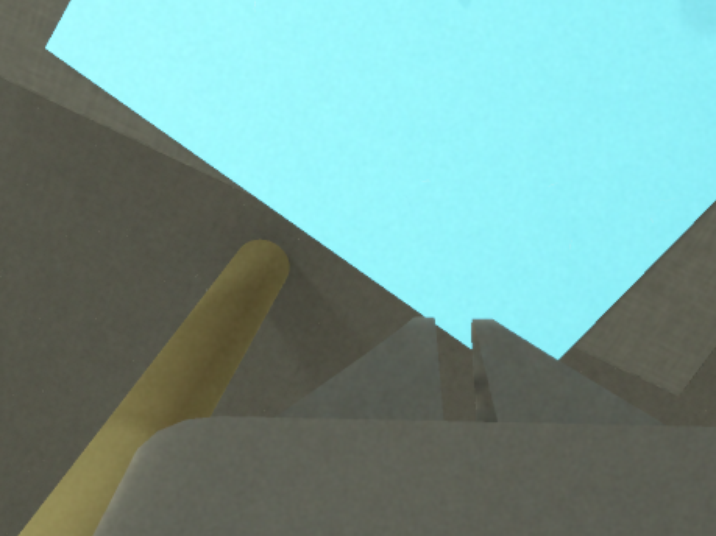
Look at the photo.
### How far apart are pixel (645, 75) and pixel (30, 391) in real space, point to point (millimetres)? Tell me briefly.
~1288 millimeters

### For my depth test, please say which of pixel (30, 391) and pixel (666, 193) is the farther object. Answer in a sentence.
Pixel (30, 391) is further.

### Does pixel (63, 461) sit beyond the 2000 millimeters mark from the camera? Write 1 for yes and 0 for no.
0

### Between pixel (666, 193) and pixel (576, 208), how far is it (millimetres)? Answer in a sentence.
I get 44 millimeters.

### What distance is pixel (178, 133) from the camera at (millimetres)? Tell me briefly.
Depth: 347 millimeters.

